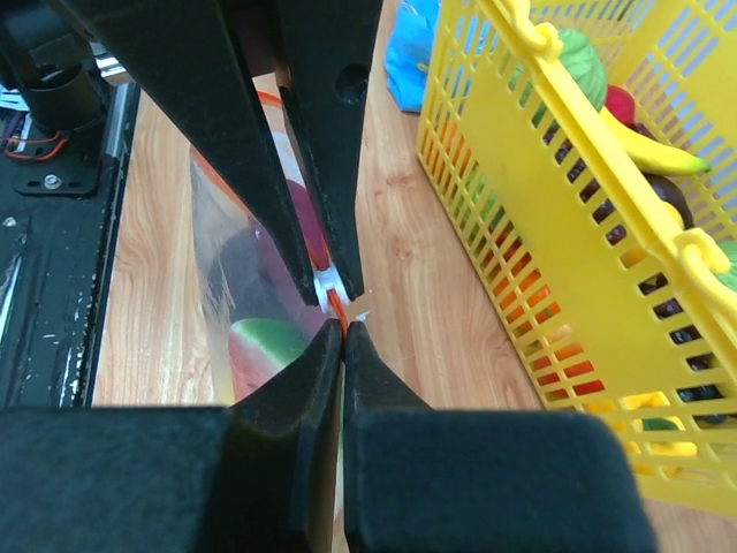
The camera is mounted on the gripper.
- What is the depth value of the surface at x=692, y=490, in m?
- 0.263 meters.
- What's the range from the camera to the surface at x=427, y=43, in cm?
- 50.9 centimeters.
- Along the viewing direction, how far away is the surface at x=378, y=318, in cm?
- 42.6 centimeters.
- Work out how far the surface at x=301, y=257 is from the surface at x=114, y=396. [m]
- 0.308 meters.
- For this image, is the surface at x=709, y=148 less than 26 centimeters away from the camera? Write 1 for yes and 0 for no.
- 0
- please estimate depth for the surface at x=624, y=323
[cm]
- 27.3 centimeters.
